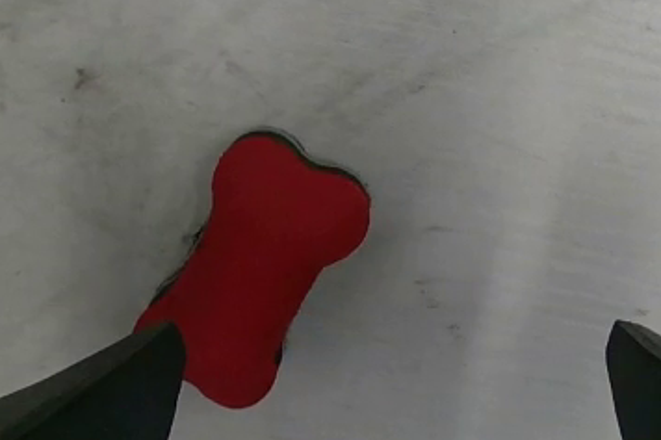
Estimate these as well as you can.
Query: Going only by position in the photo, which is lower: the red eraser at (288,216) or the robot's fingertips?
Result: the robot's fingertips
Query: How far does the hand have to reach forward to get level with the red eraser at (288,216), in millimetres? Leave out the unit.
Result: 37
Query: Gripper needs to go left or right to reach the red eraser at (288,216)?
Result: left
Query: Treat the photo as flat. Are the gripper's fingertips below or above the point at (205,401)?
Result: above
